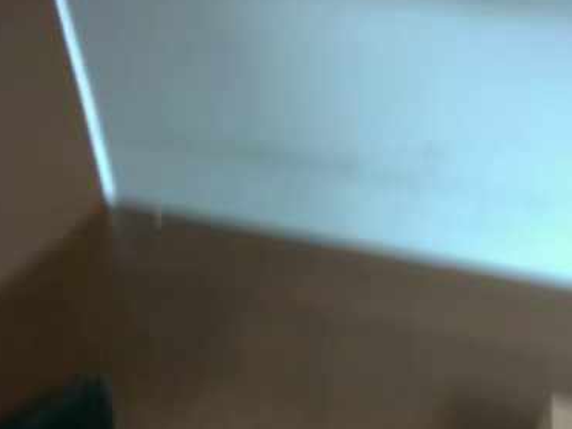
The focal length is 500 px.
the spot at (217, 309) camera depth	65.1 centimetres
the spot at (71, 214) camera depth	80.6 centimetres
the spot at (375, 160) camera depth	69.3 centimetres
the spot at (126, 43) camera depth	74.1 centimetres
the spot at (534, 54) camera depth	55.0 centimetres
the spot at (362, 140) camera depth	68.5 centimetres
